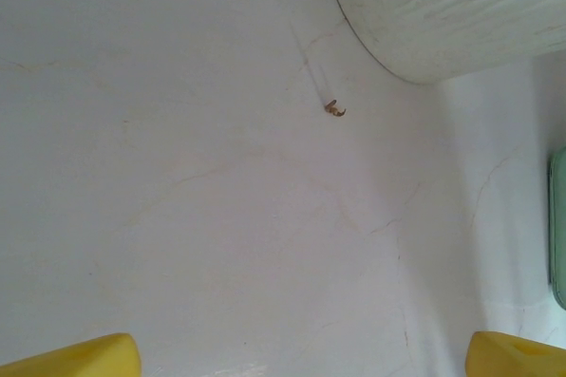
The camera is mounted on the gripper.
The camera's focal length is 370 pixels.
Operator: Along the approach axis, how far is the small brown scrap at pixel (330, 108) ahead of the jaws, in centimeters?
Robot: 23.3 centimeters
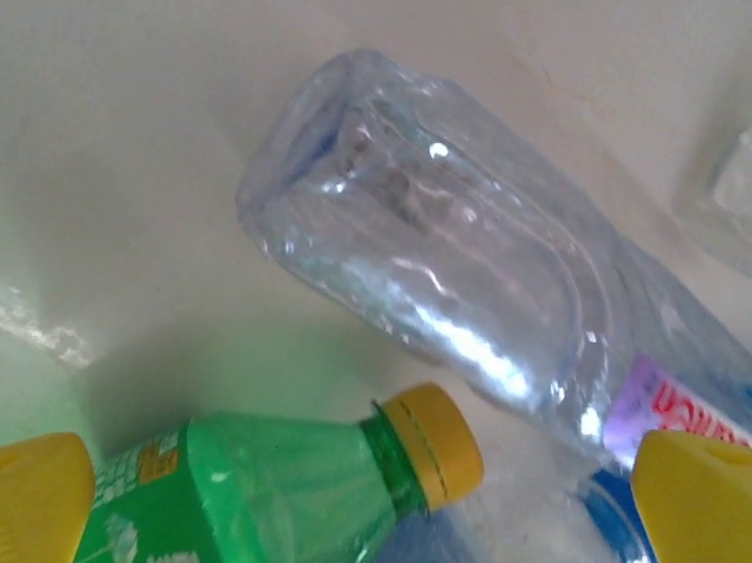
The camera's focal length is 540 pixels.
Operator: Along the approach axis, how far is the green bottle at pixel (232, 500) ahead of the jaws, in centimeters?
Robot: 1.1 centimeters
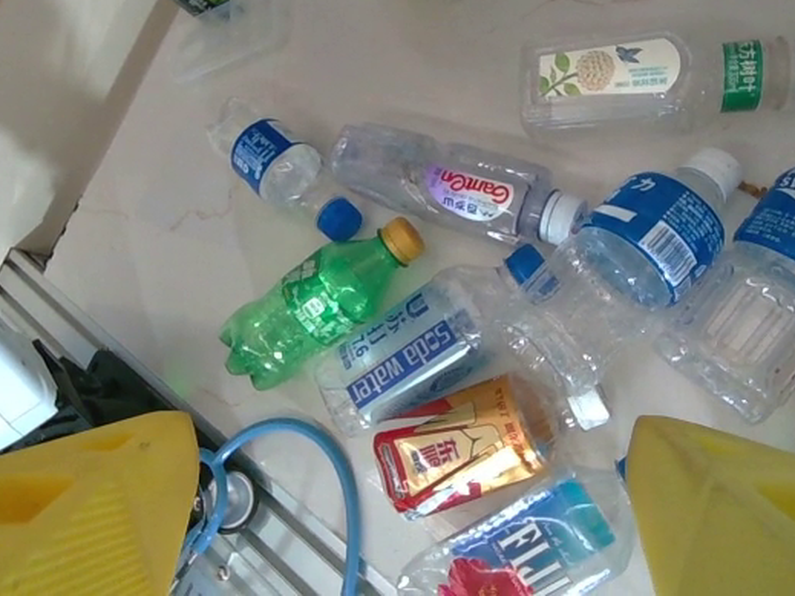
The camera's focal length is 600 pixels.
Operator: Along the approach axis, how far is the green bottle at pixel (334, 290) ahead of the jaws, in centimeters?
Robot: 26.4 centimeters
